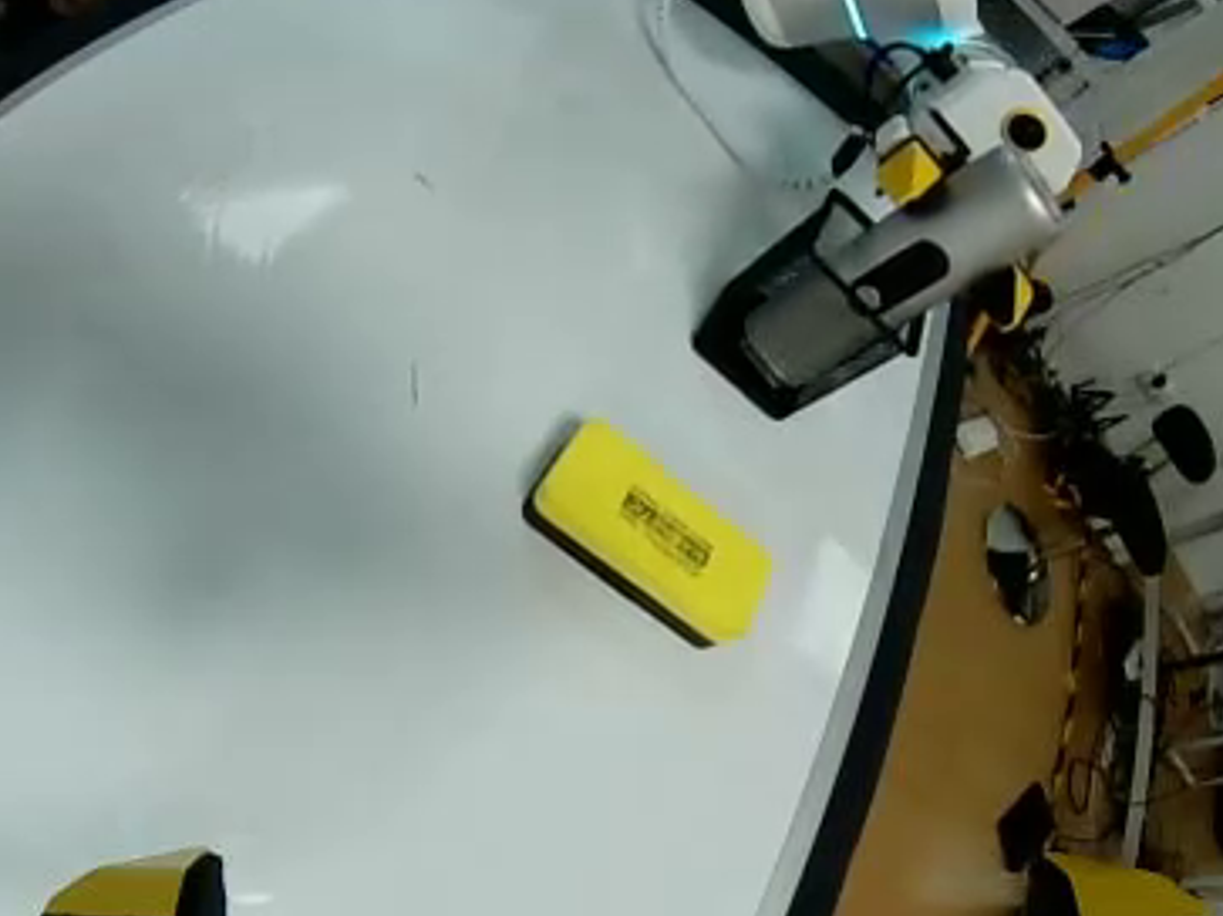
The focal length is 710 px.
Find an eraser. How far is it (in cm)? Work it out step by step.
Location: (648, 530)
Opposite edges: (553, 459), (755, 611)
Apparent span = √((755 - 553)² + (611 - 459)²) = 253 px
Real span ≈ 11.0 cm
Depth = focal length × real span / apparent span = 710 × 11.0 / 253 = 30.9 cm
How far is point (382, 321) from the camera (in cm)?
29.3
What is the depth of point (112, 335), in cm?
22.9
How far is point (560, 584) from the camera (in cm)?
30.0
